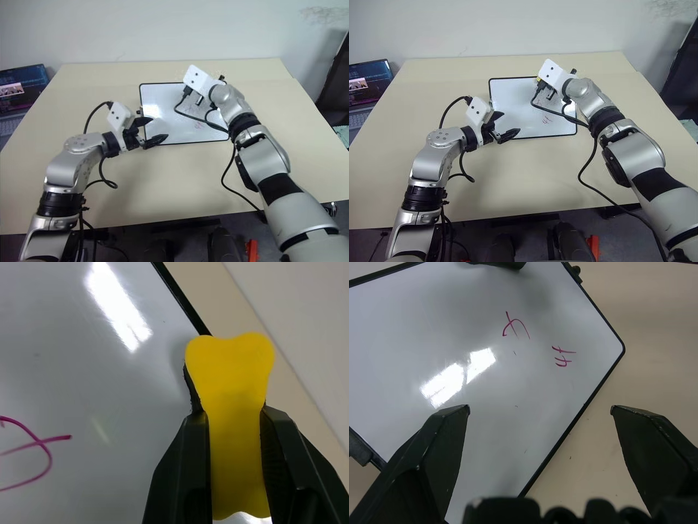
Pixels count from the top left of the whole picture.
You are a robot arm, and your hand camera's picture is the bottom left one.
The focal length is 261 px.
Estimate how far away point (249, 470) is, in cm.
8.8
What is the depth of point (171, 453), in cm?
7.2
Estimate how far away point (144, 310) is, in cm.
12.6
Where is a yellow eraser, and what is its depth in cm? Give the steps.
Position in the image: (230, 426)
Edges: (228, 338), (237, 511)
Size in the image = sqrt((237 - 228)**2 + (511 - 338)**2) = 173 px
Physical size ~ 6.5 cm
Distance = focal length * physical size / size in the image = 261 * 6.5 / 173 = 9.8 cm
